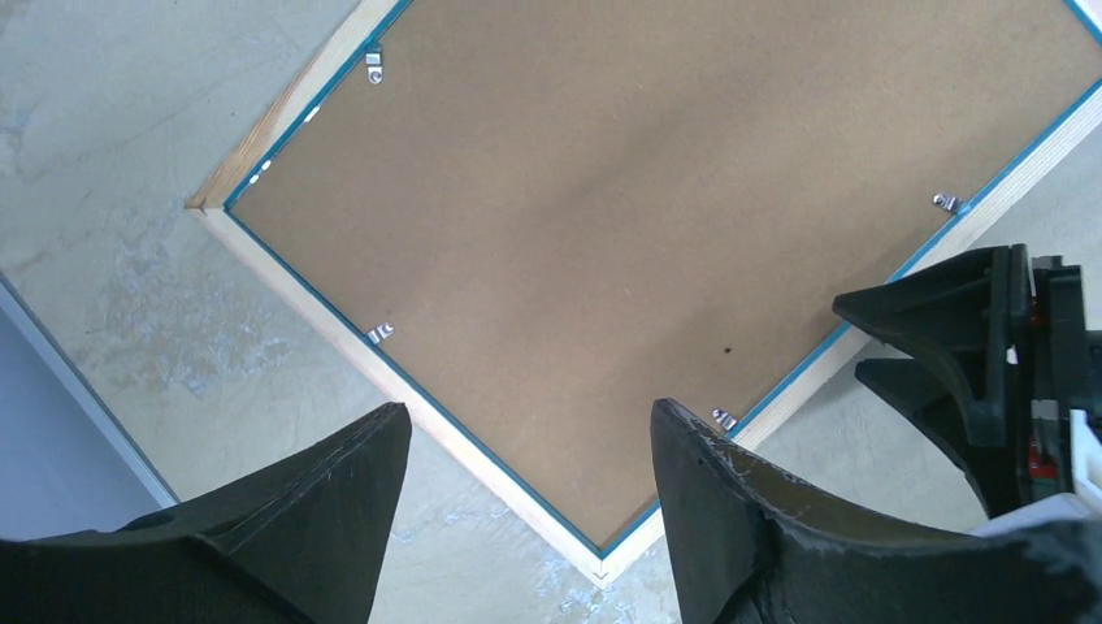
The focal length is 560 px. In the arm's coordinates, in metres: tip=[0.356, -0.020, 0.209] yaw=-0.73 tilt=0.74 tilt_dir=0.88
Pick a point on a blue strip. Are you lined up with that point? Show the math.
Blue strip: at (602, 553)
Going straight down, the gripper lands at: (555, 330)
Offset right in the picture: about 0.031 m
Offset up in the picture: about -0.145 m
Picture right, in the arm's axes = (cos(yaw), sin(yaw)) = (cos(-0.73), sin(-0.73)) = (0.745, -0.667)
Picture up, in the arm's axes = (-sin(yaw), cos(yaw)) = (0.667, 0.745)
Move = offset right * picture right + offset up * picture up = 0.031 * (0.745, -0.667) + (-0.145) * (0.667, 0.745) = (-0.074, -0.129) m
New position = tip + move = (0.356, -0.020) + (-0.074, -0.129) = (0.282, -0.149) m
Length of the move = sqrt((-0.074)^2 + (-0.129)^2) = 0.149 m
Lined up (within 0.02 m)? 0.149 >= 0.02, so no
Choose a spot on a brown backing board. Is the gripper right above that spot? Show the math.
Brown backing board: at (610, 187)
Going straight down, the gripper lands at: (555, 330)
Offset right in the picture: about 0.032 m
Offset up in the picture: about 0.085 m
Picture right, in the arm's axes = (cos(yaw), sin(yaw)) = (cos(-0.73), sin(-0.73)) = (0.745, -0.667)
Picture up, in the arm's axes = (-sin(yaw), cos(yaw)) = (0.667, 0.745)
Move = offset right * picture right + offset up * picture up = 0.032 * (0.745, -0.667) + 0.085 * (0.667, 0.745) = (0.081, 0.042) m
New position = tip + move = (0.356, -0.020) + (0.081, 0.042) = (0.437, 0.022) m
Length of the move = sqrt(0.081^2 + 0.042^2) = 0.091 m
Lined up (within 0.02 m)? 0.091 >= 0.02, so no
